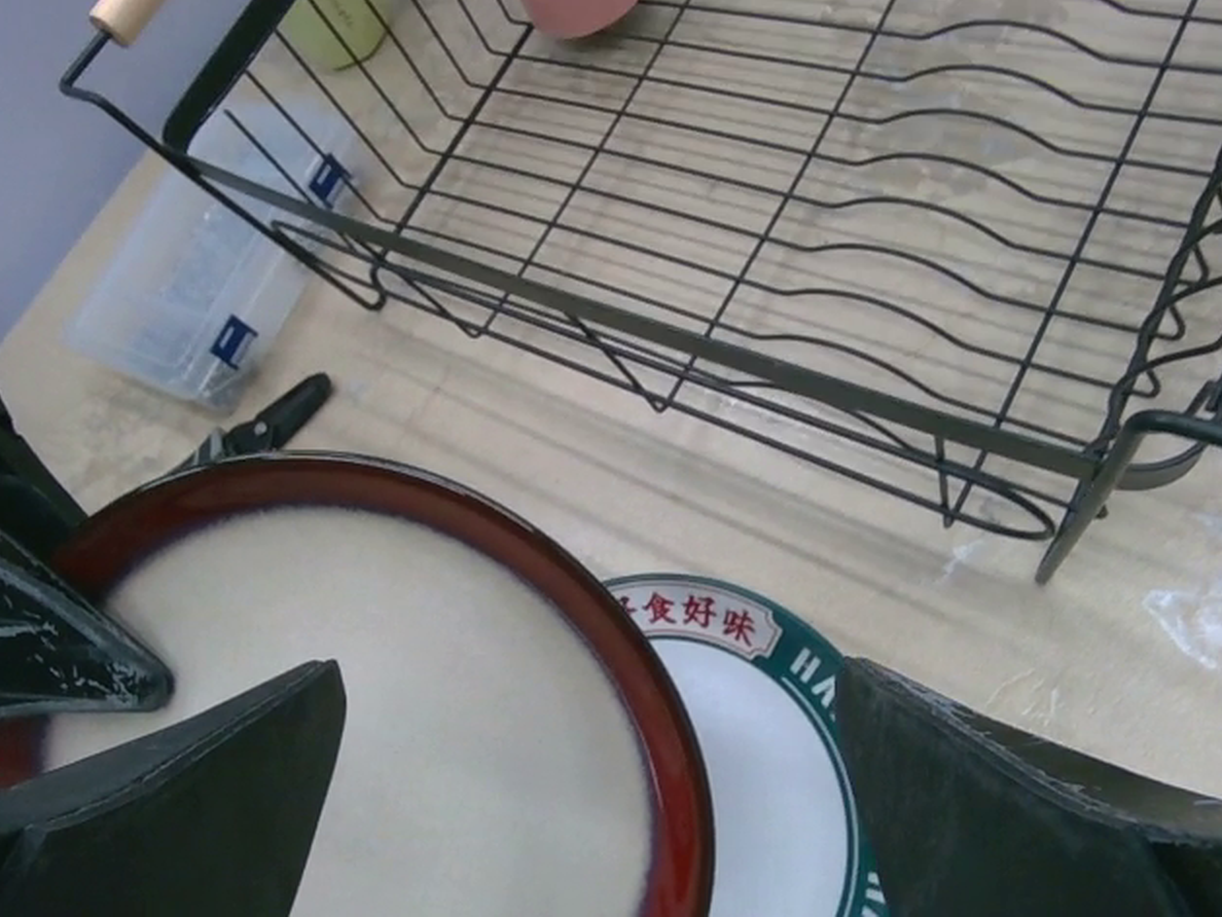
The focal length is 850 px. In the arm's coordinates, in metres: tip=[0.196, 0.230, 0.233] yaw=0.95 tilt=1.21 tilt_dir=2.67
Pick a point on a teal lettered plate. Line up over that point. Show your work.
Teal lettered plate: pixel (748, 659)
Spot straight below the gripper: (694, 728)
Gap right in the image ≈ -0.010 m (as if seen from straight overhead; perspective puts the point's pixel right of the landing spot)
Gap up in the image ≈ 0.045 m
Image right, in the arm's axes = (cos(yaw), sin(yaw)) = (cos(0.95), sin(0.95)) = (0.582, 0.813)
Image up, in the arm's axes = (-sin(yaw), cos(yaw)) = (-0.813, 0.582)
Move = gap right × image right + gap up × image up = -0.010 × (0.582, 0.813) + 0.045 × (-0.813, 0.582) = (-0.042, 0.018) m
Goal = tip + move = (0.196, 0.230) + (-0.042, 0.018) = (0.154, 0.248) m
Distance to move = √((-0.042)² + 0.018²) = 0.046 m
Lined up before moving (within 0.02 m)? 0.046 ≥ 0.02, so no
